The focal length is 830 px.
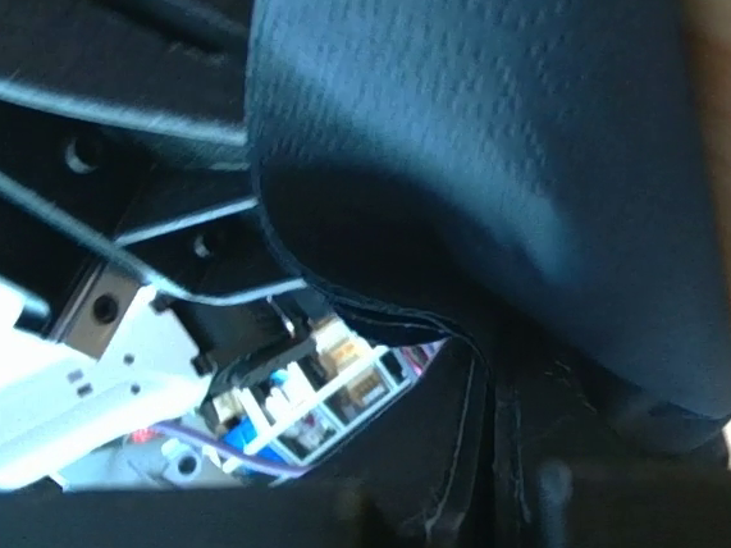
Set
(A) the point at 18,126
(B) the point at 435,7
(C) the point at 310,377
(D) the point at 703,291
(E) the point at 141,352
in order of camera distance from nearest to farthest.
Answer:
(B) the point at 435,7 → (D) the point at 703,291 → (A) the point at 18,126 → (E) the point at 141,352 → (C) the point at 310,377

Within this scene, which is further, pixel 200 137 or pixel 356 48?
pixel 200 137

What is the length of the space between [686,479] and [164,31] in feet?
0.364

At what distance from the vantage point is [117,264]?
0.549 feet

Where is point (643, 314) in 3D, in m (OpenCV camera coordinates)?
(0.038, 0.006, 0.110)

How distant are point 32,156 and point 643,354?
10.1cm

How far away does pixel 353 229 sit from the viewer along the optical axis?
0.122 metres

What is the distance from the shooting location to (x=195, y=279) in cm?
16.7

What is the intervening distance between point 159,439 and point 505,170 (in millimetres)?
473

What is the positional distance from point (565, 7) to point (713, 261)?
4.5 cm

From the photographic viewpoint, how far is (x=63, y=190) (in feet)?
0.479

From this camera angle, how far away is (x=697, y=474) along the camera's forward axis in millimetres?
33

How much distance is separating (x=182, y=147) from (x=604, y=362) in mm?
77

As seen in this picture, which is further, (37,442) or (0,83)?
(37,442)

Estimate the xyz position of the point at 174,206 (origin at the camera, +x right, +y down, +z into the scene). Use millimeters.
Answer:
(-32, -12, 149)

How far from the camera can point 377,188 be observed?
115 mm

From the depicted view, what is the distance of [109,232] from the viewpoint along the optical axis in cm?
15.3

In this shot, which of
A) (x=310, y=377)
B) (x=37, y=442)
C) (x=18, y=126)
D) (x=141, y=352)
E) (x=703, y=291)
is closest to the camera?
(x=703, y=291)

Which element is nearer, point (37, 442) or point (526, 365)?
point (526, 365)

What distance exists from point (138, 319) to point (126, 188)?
38.5 centimetres

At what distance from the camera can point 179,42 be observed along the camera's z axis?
12.4cm

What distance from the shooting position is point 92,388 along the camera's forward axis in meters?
0.495

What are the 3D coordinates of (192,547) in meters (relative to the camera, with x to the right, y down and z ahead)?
(-0.007, 0.011, 0.034)
